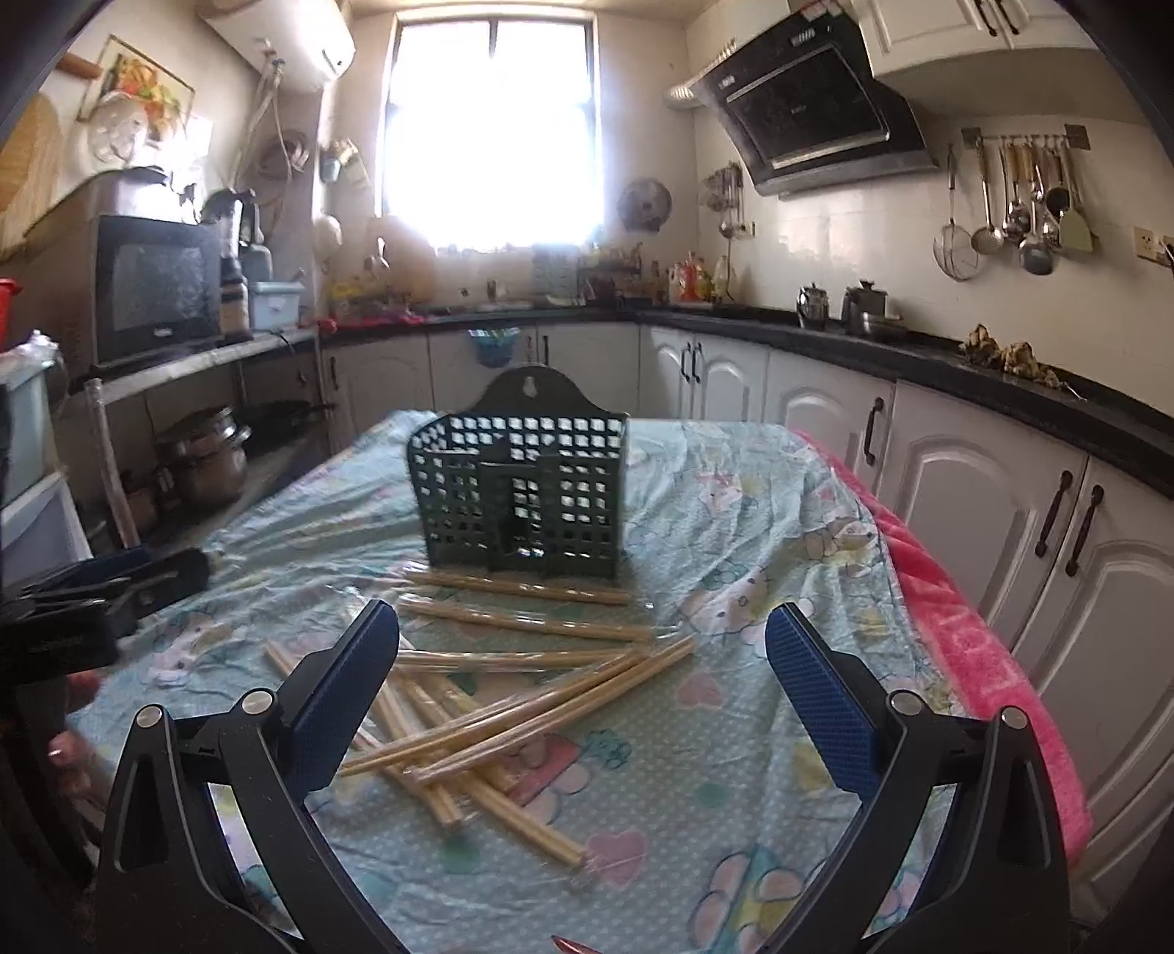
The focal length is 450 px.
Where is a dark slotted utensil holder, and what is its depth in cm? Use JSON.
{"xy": [515, 478], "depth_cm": 34.6}
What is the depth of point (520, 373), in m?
0.385
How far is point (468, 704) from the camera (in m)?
0.241
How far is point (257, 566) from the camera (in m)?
0.363
